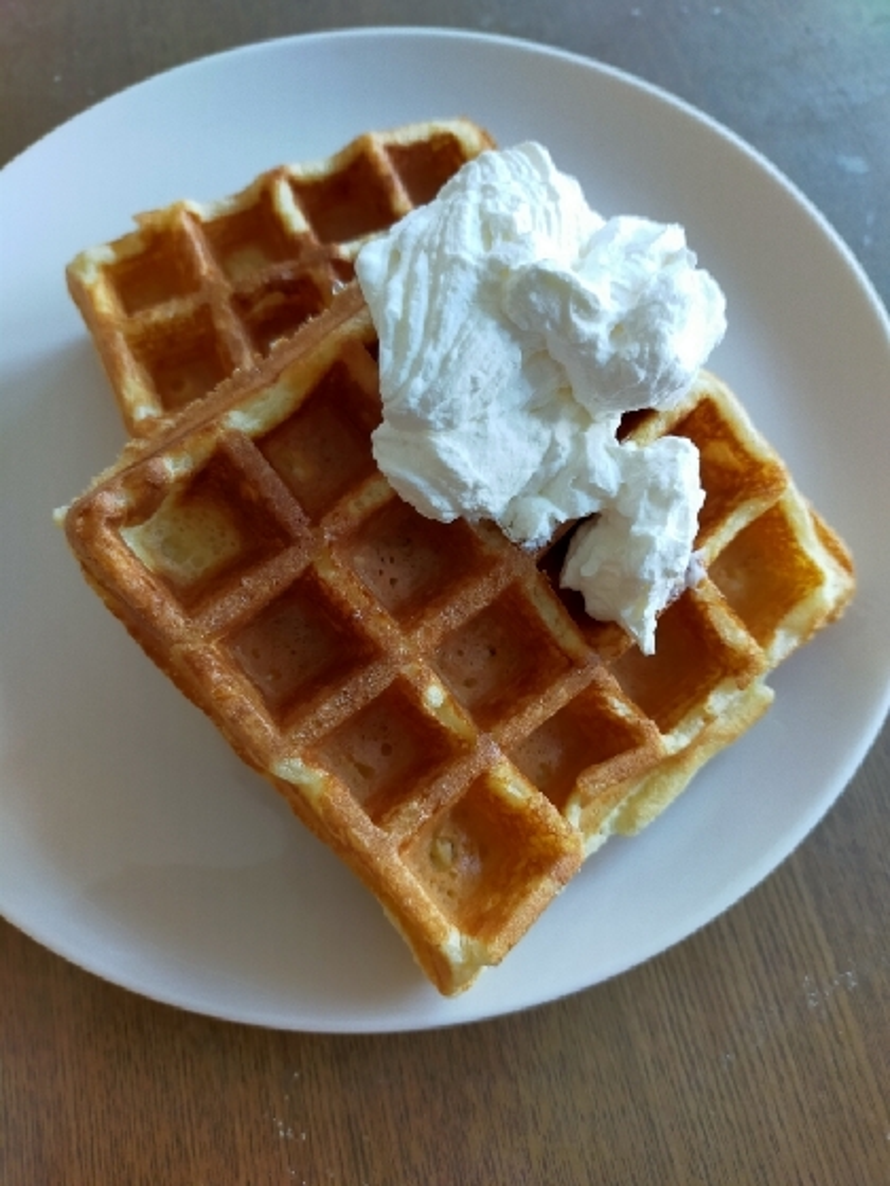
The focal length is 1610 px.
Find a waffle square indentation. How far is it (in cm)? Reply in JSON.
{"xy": [488, 856], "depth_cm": 30.3}
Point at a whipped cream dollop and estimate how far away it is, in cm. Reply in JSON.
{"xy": [543, 373], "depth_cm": 28.1}
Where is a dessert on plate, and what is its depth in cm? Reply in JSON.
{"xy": [452, 596], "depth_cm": 29.6}
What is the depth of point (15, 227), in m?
0.346
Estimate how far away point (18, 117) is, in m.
0.373
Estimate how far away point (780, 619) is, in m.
0.318
